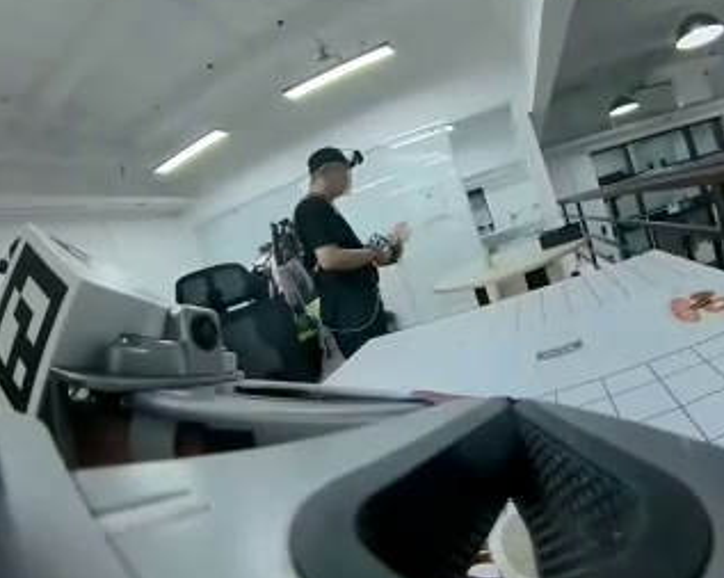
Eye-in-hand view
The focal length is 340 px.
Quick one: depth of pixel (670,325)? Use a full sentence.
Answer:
The depth of pixel (670,325) is 40.2 cm.
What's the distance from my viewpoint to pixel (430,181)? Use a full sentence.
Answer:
The z-distance from the camera to pixel (430,181) is 410.5 cm.
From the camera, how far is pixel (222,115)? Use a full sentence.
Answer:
The depth of pixel (222,115) is 495.4 cm.
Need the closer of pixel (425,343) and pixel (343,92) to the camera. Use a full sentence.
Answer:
Comparing pixel (425,343) and pixel (343,92), the smaller distance from the camera belongs to pixel (425,343).
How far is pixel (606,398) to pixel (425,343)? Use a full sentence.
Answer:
Taking depth into account, pixel (606,398) and pixel (425,343) are 58.7 cm apart.
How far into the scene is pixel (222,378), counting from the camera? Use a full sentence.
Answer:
From where the picture was taken, pixel (222,378) is about 17.9 cm away.
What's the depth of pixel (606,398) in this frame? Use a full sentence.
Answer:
The estimated depth of pixel (606,398) from the camera is 35.2 cm.
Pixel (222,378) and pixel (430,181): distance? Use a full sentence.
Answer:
The distance of pixel (222,378) from pixel (430,181) is about 424.0 cm.
